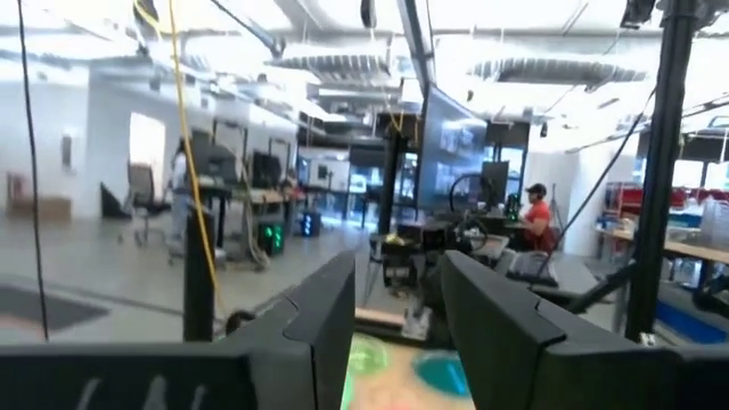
| measured depth of point [534, 91] | 5.29m |
| dist point [124, 205] to point [636, 287] | 6.41m |
| depth at point [636, 287] | 0.71m |
| measured distance point [171, 330] to point [269, 167] | 3.38m |
| point [221, 211] depth (from camera) | 4.91m |
